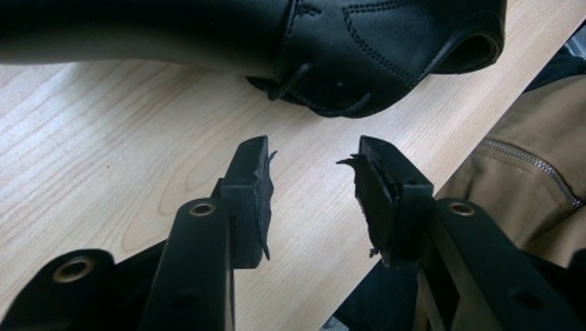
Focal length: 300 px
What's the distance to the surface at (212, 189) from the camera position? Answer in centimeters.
19.0 centimeters

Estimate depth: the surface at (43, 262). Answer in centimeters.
17.2 centimeters

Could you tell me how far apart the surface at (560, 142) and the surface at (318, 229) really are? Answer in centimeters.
22.4 centimeters

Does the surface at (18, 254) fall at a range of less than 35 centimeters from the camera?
yes

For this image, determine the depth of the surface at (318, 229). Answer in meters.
0.207 meters

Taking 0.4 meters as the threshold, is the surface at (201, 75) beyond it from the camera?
no

